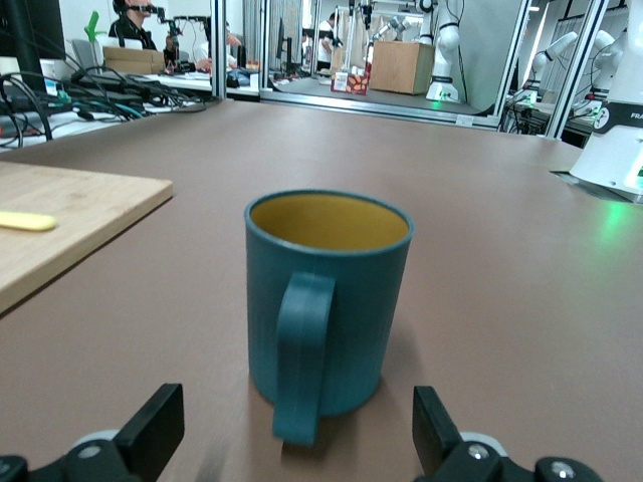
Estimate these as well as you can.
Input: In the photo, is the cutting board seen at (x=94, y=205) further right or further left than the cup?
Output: left
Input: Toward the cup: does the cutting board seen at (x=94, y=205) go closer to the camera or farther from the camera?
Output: closer
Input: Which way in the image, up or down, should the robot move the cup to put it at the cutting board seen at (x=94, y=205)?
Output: up
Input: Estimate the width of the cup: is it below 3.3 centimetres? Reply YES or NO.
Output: NO
